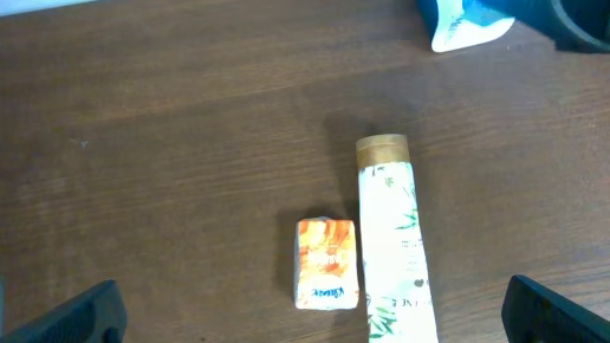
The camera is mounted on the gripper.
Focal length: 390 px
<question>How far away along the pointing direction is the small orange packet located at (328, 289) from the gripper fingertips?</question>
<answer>around 7.1 inches</answer>
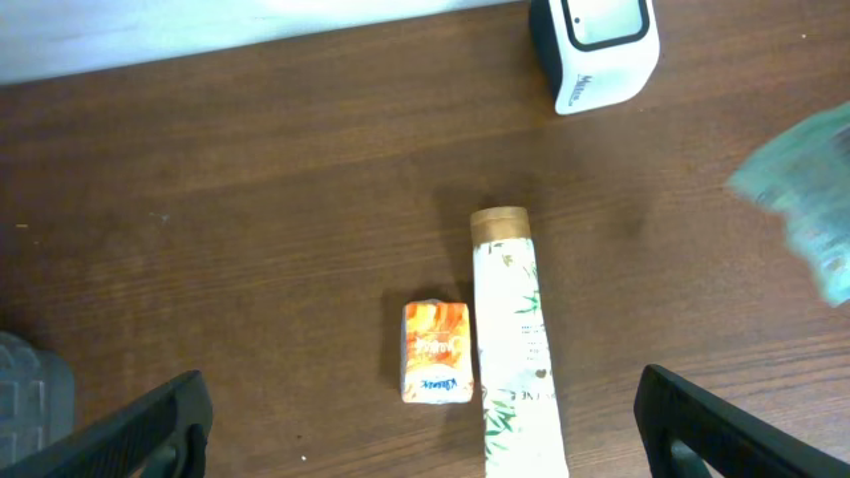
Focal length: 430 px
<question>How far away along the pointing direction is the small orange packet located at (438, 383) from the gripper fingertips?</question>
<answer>around 7.1 inches</answer>
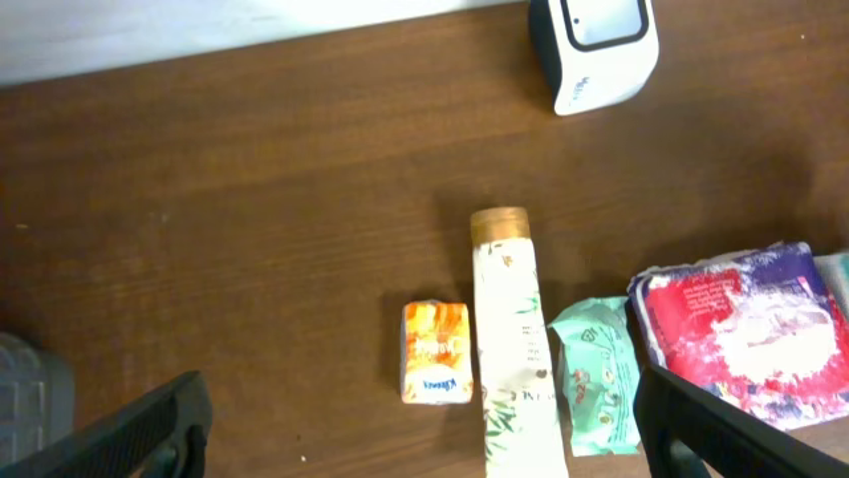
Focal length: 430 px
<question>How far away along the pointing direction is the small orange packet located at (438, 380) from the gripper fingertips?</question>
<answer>around 7.1 inches</answer>
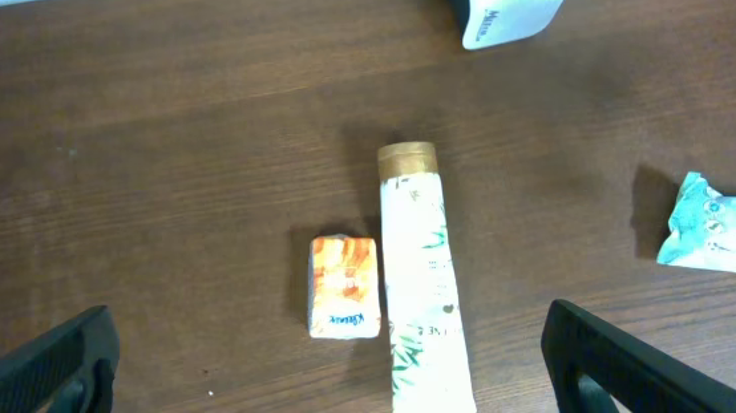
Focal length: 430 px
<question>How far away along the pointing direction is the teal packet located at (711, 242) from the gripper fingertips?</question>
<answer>around 8.6 inches</answer>
